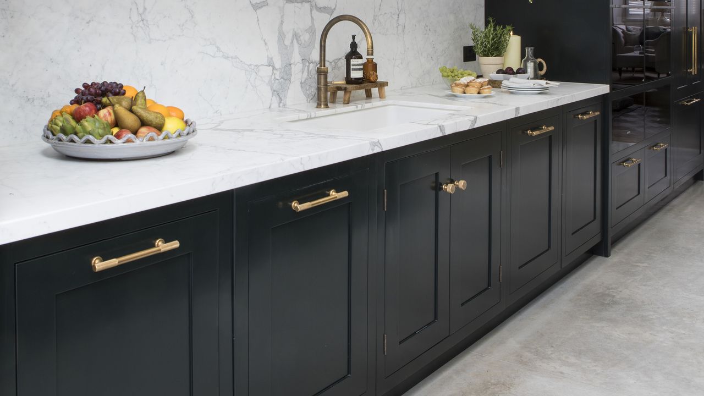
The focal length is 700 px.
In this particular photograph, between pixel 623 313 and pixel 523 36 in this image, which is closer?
pixel 623 313

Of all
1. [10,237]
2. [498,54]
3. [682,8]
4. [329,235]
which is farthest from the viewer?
[682,8]

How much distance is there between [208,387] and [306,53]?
158 centimetres

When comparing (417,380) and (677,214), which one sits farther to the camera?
(677,214)

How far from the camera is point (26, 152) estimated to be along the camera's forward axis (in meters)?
1.73

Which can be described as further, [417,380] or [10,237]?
[417,380]

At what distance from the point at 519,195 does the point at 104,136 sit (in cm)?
173

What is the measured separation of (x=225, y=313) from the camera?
4.97ft

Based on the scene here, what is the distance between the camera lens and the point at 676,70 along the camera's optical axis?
4445 millimetres

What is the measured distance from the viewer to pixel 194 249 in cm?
143

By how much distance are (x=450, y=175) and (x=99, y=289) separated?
131 cm

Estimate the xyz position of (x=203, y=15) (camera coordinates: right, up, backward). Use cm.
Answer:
(-48, 59, -228)

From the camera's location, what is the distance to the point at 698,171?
527 cm

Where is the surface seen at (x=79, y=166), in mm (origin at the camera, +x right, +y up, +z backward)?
(-601, 70, -1551)

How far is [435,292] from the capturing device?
230 cm

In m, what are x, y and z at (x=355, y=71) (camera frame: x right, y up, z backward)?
(0.01, 0.50, -2.79)

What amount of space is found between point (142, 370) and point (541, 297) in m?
2.24

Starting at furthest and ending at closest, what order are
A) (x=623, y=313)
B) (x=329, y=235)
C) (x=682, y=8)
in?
(x=682, y=8) > (x=623, y=313) > (x=329, y=235)

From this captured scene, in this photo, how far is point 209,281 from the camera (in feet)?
4.83

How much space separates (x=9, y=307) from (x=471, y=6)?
3131 mm

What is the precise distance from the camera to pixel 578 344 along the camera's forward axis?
2.70m

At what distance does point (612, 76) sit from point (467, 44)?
76cm

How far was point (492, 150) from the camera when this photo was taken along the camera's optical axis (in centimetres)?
254
